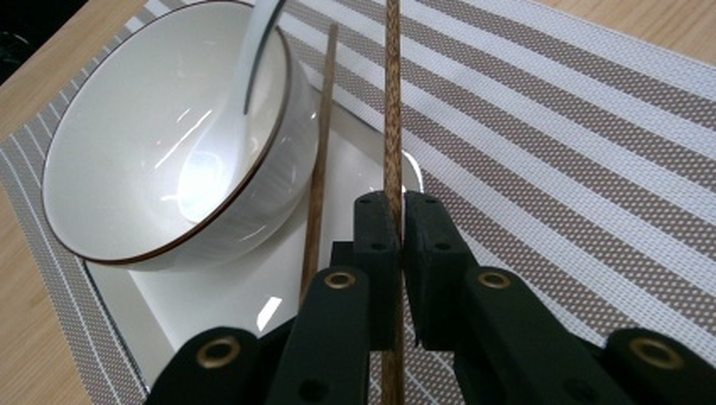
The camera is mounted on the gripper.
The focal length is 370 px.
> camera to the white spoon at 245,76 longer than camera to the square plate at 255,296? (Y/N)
N
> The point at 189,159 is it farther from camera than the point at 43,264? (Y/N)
N
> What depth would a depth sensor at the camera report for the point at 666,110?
Approx. 14.9 cm
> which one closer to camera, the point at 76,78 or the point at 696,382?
The point at 696,382
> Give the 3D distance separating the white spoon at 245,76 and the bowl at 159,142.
Approx. 6.7 cm
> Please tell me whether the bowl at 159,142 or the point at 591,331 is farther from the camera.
The bowl at 159,142
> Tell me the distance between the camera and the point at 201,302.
Approx. 18.4 cm
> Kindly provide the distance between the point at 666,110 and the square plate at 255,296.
Approx. 19.6 cm
